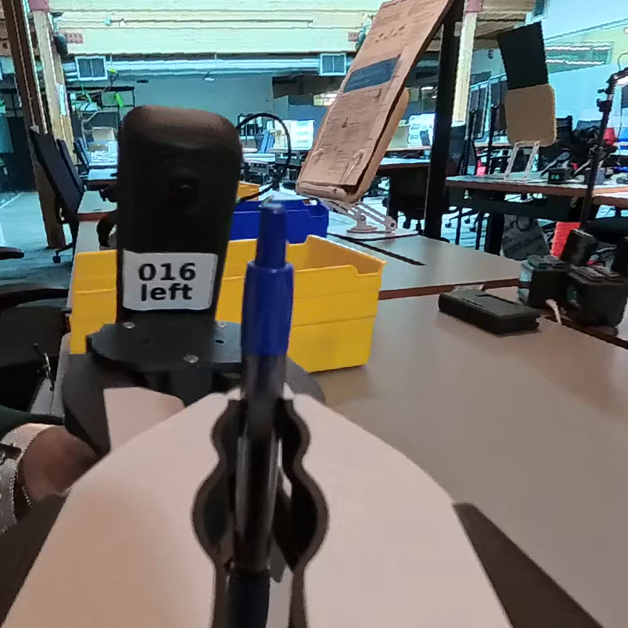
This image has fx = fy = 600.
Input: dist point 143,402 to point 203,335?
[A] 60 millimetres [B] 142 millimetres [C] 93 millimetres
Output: A
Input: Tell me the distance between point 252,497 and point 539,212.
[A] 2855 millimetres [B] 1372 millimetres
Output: A
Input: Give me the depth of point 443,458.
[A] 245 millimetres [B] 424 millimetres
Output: B
